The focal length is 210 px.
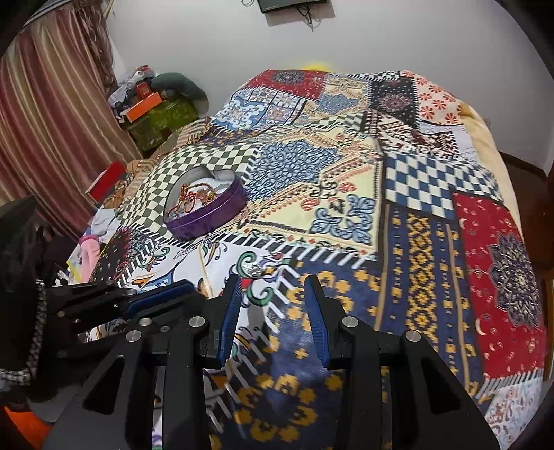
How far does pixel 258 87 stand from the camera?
1.749 feet

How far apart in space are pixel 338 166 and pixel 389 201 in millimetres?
62

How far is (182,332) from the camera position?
70 mm

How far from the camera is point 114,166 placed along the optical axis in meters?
0.99

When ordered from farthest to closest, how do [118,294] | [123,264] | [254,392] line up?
1. [123,264]
2. [118,294]
3. [254,392]

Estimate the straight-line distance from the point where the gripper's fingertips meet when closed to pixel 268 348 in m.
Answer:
0.04

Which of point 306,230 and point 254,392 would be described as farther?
point 306,230

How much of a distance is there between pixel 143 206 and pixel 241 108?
367 millimetres

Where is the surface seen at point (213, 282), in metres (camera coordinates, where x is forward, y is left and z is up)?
(0.158, 0.044, -0.042)

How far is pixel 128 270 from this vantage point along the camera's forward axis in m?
0.22

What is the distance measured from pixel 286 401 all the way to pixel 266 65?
1575mm

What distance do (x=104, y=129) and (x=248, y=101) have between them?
159.1cm

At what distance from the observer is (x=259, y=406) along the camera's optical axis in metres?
0.08

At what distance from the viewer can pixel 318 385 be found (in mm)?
90

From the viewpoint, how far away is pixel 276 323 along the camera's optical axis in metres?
0.12

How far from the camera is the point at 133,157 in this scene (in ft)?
5.00

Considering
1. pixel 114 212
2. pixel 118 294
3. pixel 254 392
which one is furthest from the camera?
pixel 114 212

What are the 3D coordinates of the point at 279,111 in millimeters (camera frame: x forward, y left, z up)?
(490, -25, 299)

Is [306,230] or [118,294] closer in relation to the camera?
[118,294]

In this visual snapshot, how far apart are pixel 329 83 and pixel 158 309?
27.53 inches

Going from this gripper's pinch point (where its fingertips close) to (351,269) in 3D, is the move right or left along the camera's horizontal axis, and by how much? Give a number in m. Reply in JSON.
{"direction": "right", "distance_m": 0.054}

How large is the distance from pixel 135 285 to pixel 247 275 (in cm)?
13.0

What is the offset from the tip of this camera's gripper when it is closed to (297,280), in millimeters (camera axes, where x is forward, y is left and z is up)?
(12, -17, 2)

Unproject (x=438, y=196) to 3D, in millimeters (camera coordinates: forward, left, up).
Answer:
(177, -182, 35)

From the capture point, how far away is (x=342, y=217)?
0.17 meters

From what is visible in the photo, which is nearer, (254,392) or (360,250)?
(254,392)

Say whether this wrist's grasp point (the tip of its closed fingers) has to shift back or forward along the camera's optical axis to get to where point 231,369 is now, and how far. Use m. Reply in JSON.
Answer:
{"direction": "back", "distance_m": 0.027}
